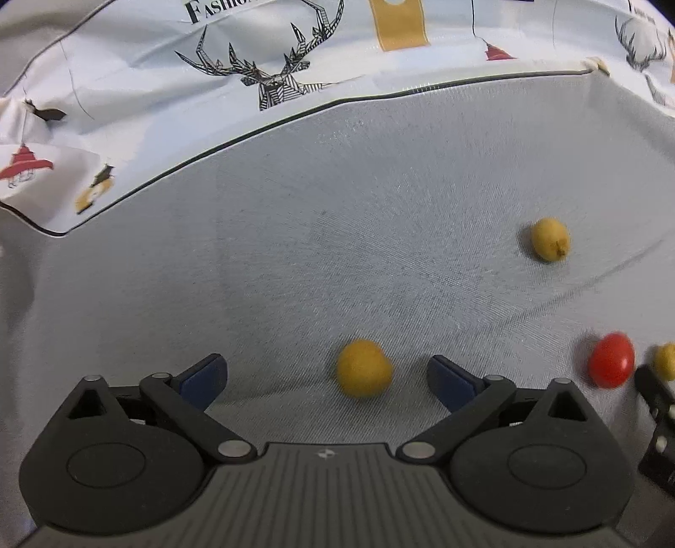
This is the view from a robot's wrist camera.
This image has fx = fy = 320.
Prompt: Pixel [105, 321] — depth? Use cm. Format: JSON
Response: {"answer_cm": 19.2}

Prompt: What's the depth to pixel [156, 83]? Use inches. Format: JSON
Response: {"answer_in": 10.4}

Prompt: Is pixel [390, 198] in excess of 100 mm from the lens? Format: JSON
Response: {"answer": true}

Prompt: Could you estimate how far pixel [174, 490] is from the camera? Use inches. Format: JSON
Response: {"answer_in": 1.7}

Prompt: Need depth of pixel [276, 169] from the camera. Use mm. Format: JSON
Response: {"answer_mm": 224}

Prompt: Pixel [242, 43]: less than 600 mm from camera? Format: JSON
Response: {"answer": true}

